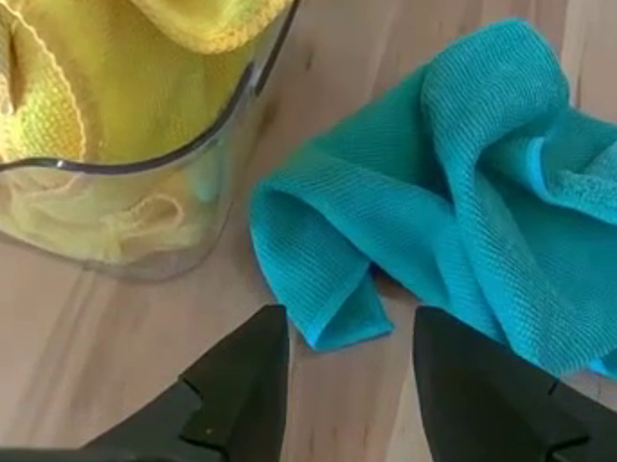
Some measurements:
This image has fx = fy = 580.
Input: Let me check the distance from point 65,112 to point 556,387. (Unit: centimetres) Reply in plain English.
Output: Measured in 3D, the distance from point 65,112 to point 556,387 is 11.5 centimeters.
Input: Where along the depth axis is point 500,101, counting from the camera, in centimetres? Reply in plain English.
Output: The camera is separated from point 500,101 by 22.6 centimeters.
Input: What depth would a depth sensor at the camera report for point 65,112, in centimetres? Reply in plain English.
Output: Along the camera's viewing axis, point 65,112 is 13.2 centimeters out.
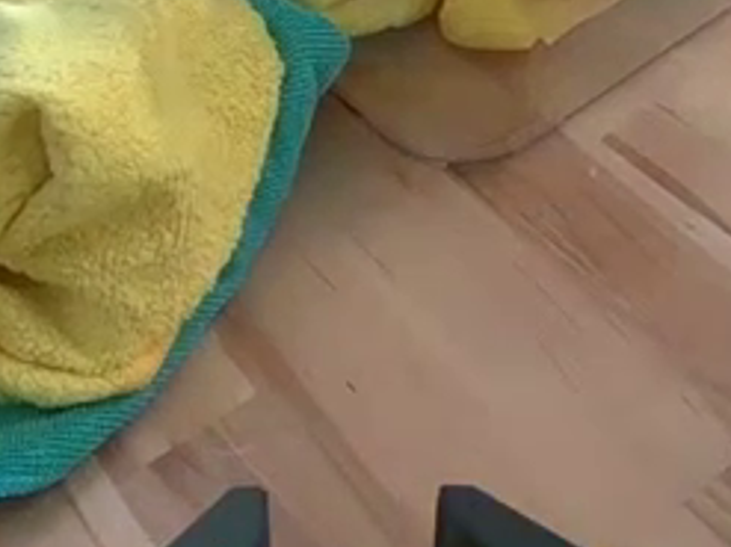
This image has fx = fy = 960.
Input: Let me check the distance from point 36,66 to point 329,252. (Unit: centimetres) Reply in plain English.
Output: Measured in 3D, the distance from point 36,66 to point 329,252 is 10.0 centimeters.
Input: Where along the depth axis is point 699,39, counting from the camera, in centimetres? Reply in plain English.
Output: The camera is separated from point 699,39 by 33.1 centimeters.
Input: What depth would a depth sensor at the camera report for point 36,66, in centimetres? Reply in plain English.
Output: Along the camera's viewing axis, point 36,66 is 21.1 centimeters out.
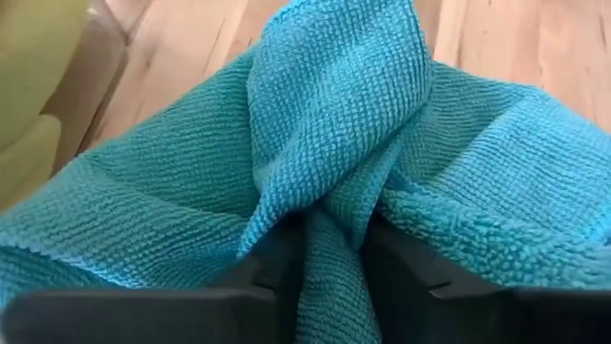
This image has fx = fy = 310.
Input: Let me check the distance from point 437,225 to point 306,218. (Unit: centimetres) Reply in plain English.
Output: Measured in 3D, the distance from point 437,225 to point 306,218 is 3.6 centimeters.
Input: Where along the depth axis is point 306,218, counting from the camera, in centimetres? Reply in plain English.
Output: The camera is separated from point 306,218 by 9.1 centimeters.
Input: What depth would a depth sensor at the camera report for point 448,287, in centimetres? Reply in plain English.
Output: Along the camera's viewing axis, point 448,287 is 5.8 centimeters out.
